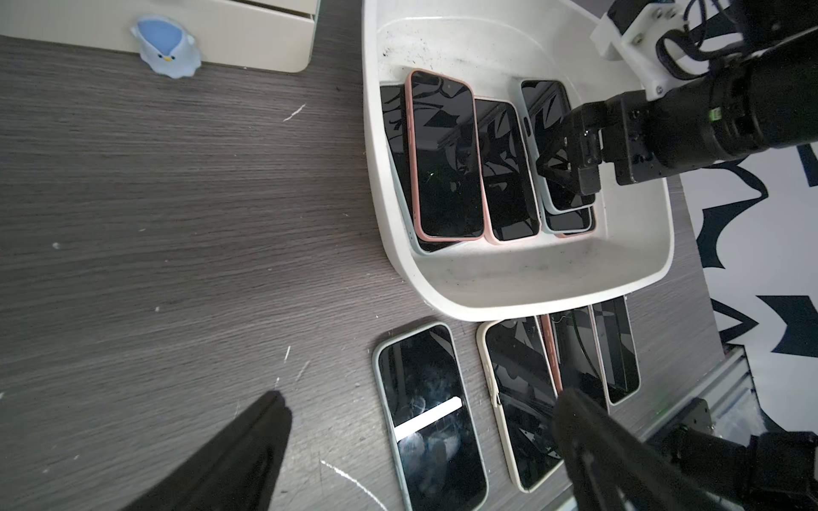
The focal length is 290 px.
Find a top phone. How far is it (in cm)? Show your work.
Location: (441, 126)
Endpoints: (440, 75), (450, 241)
Size in the image = sqrt((450 - 440)^2 + (241 - 75)^2) = 166 px
Real size: about 15.0 cm
Distance = focal length * real size / size in the image = 290 * 15.0 / 166 = 26.2 cm
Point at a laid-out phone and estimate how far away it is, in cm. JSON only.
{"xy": [430, 424], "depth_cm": 23.6}
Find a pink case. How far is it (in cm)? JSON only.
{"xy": [424, 236], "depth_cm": 24.5}
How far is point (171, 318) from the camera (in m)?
0.176
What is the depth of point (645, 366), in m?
0.395
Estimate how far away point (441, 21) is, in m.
0.281
